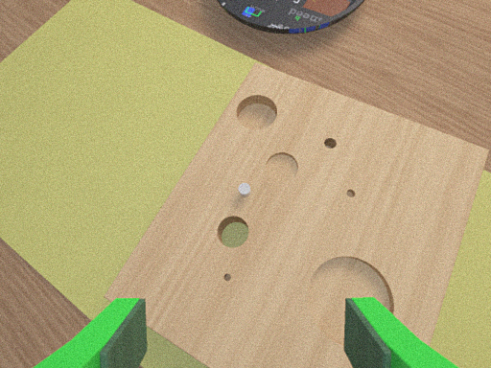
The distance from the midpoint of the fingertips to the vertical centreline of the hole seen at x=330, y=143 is 12.0 cm.
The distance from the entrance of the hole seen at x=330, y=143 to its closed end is 1.2 cm.
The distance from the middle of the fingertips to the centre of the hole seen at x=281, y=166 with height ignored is 9.2 cm.
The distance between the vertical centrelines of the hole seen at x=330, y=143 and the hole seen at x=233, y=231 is 9.0 cm.
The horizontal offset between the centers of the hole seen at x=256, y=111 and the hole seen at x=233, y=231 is 9.0 cm.
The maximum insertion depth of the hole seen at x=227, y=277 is 0.7 cm.
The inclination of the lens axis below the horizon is 70°.
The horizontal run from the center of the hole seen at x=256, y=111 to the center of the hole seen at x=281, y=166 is 4.8 cm.
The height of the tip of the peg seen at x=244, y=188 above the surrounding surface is 0.7 cm.
